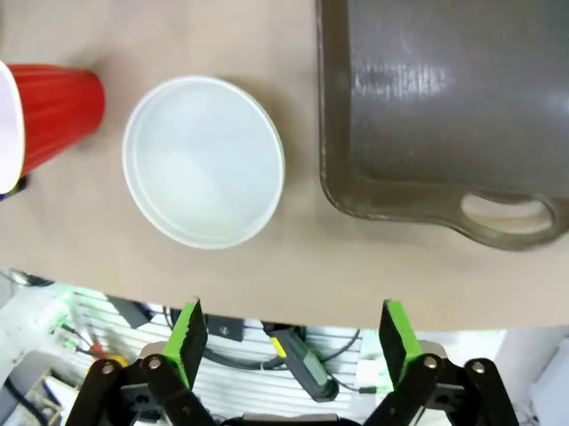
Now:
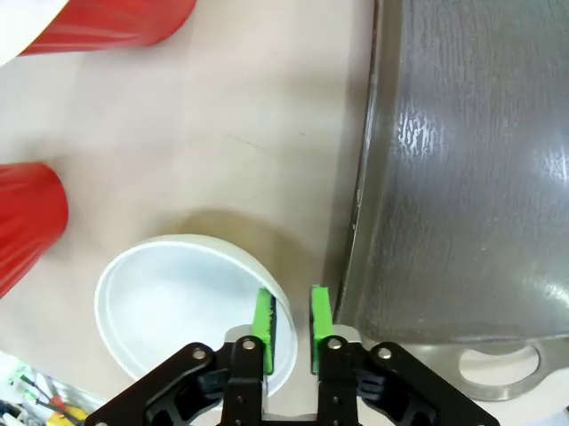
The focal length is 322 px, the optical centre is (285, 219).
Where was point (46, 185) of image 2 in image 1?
[87, 79]
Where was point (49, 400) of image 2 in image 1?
[89, 347]
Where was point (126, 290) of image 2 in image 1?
[149, 148]
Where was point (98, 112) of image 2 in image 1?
[129, 19]
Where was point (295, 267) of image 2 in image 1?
[288, 107]
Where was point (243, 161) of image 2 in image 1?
[238, 28]
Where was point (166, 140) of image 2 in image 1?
[181, 25]
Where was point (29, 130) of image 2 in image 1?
[73, 48]
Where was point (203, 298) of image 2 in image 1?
[214, 148]
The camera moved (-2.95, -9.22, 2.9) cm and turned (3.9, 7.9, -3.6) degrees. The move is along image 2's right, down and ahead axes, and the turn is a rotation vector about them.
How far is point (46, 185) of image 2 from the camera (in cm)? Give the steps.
Match in image 1: (87, 79)
Lens distortion: too large to triangulate
Estimated depth ≈ 17.0 cm
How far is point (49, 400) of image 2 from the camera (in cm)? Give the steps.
Match in image 1: (89, 347)
Lens distortion: too large to triangulate
Estimated depth ≈ 47.1 cm
